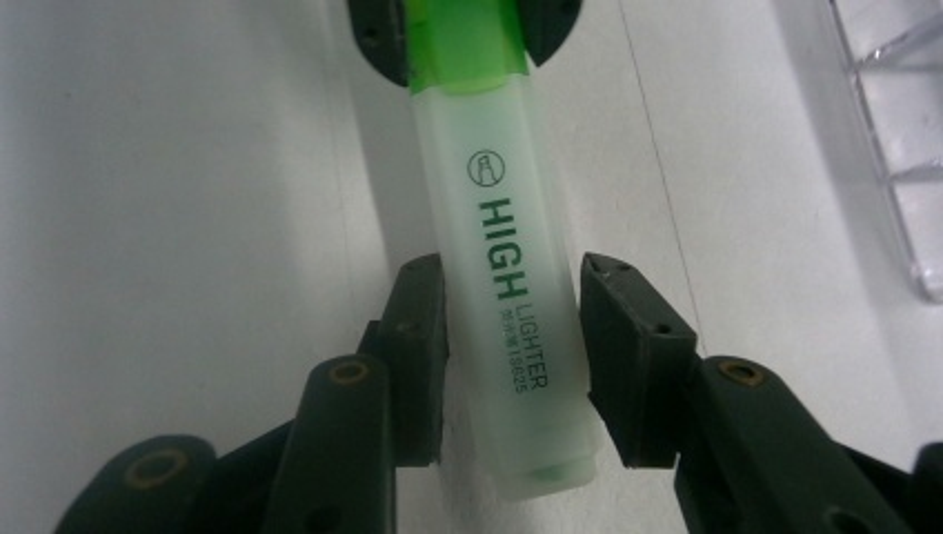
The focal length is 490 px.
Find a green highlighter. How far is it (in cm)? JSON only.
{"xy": [514, 337], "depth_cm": 8.6}
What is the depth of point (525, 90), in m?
0.083
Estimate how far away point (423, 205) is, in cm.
12.3
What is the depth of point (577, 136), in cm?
13.8
